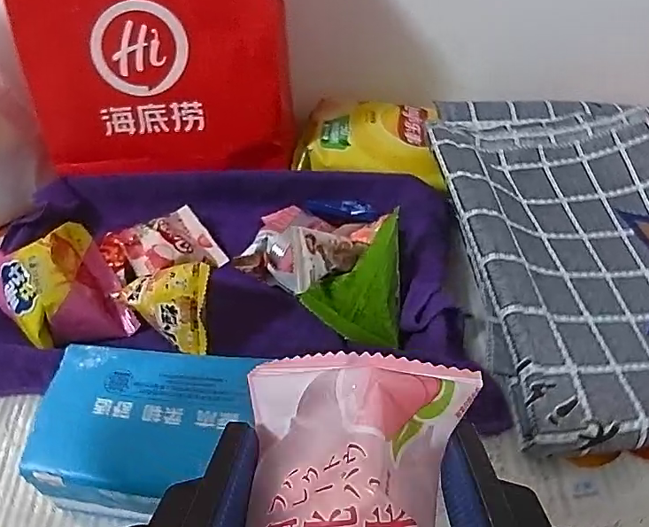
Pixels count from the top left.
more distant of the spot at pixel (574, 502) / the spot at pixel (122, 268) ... the spot at pixel (122, 268)
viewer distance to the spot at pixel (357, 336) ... 13.7 in
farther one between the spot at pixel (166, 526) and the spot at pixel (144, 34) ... the spot at pixel (144, 34)
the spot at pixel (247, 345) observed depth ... 14.1 in
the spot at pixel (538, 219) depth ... 16.3 in
